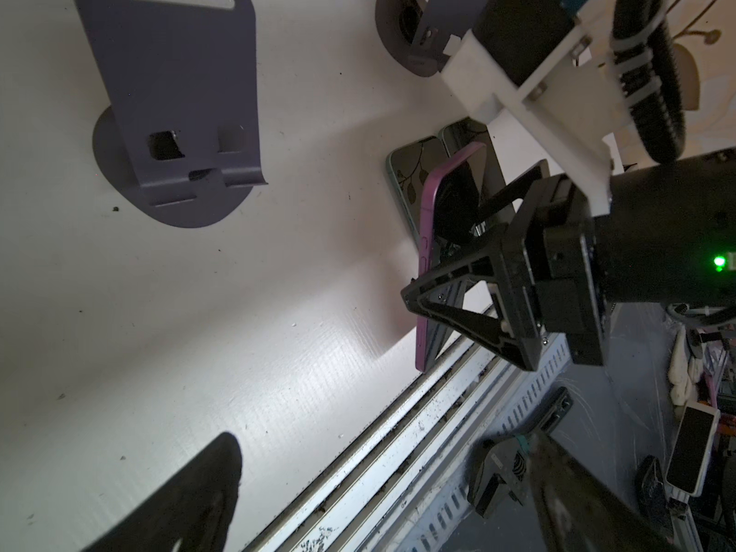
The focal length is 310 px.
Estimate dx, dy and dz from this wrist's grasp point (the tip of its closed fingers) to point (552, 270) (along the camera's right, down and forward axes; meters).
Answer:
(0.067, -0.053, 0.022)

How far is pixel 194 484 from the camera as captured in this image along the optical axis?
76mm

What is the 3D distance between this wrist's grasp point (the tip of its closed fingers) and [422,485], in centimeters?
21.8

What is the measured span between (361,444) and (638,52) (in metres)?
0.269

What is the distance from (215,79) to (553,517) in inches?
7.54

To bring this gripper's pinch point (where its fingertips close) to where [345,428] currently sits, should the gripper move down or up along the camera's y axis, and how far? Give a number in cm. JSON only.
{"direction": "down", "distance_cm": 6.1}

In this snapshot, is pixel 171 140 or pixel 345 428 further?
pixel 345 428

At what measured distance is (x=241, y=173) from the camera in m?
0.174

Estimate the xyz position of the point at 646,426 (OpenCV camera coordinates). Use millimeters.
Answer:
(474, 239, 496)

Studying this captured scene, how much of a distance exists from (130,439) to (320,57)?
0.923 feet

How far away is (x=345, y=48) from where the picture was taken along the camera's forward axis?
268mm

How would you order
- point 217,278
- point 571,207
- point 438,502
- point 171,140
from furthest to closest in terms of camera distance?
1. point 438,502
2. point 217,278
3. point 171,140
4. point 571,207

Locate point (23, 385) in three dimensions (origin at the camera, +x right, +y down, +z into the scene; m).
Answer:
(-0.172, 0.051, 0.166)

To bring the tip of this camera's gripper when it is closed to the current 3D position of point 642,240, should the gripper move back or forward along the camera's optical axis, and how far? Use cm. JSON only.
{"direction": "forward", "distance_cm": 2.1}

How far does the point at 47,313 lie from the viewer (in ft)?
0.564

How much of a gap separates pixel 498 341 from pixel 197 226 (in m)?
0.193

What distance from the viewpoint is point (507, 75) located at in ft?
0.394

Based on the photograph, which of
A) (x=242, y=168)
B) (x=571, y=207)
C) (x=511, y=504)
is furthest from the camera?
(x=511, y=504)

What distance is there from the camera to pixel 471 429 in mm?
302

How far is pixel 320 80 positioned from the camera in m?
0.255

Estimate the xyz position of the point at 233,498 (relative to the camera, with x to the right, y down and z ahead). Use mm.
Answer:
(-39, 61, 94)

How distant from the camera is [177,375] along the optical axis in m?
0.196

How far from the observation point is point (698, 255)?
106 millimetres

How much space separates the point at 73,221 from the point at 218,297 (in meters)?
0.081

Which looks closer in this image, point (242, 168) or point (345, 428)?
point (242, 168)

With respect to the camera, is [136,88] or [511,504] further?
[511,504]

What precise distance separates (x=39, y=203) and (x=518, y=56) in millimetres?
242
